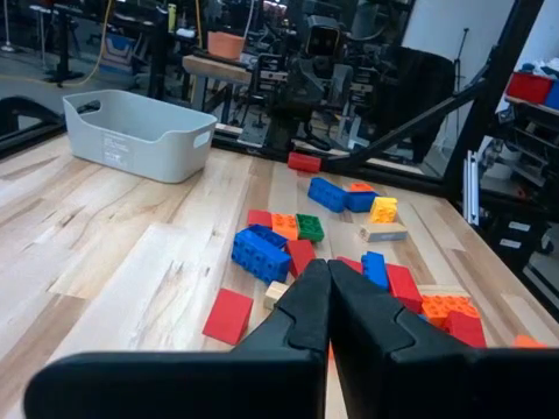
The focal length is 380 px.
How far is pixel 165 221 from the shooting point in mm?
368

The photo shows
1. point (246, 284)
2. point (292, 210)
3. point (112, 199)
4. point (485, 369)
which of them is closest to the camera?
point (485, 369)

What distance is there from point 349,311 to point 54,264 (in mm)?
284

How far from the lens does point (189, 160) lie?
436 millimetres

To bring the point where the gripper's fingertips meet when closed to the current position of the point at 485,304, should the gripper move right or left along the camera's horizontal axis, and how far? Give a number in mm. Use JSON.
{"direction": "right", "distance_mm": 191}

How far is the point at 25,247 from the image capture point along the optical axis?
0.298 metres

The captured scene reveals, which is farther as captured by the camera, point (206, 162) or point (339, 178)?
point (339, 178)

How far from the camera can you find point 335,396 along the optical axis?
0.807ft

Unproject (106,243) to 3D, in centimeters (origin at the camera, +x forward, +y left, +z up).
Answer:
(32.3, 14.7, -2.9)

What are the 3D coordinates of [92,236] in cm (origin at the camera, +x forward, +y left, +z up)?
(32.6, 16.0, -2.3)

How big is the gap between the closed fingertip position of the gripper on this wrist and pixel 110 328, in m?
0.200

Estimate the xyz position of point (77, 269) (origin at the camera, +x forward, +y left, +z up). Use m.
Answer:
(0.290, 0.154, -0.046)

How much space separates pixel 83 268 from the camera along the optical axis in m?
0.293

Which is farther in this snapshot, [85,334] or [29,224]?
[29,224]

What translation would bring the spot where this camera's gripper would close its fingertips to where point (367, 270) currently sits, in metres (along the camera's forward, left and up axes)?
(0.239, -0.069, -0.037)

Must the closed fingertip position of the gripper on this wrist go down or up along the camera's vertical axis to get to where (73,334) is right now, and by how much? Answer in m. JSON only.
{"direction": "down", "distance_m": 0.060}

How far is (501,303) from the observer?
1.231ft

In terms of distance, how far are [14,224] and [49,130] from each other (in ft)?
0.626

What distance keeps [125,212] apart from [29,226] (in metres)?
0.078

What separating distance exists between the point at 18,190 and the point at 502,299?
1.607 ft

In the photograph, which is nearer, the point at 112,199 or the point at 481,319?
the point at 481,319

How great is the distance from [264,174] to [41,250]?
0.280 m

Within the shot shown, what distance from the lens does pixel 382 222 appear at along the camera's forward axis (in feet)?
1.469

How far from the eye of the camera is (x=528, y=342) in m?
0.330

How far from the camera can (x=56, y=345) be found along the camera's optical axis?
23.4 centimetres

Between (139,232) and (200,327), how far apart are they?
0.121m

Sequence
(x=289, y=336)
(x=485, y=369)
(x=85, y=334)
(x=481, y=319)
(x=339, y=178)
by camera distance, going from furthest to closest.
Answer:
(x=339, y=178) → (x=481, y=319) → (x=85, y=334) → (x=289, y=336) → (x=485, y=369)
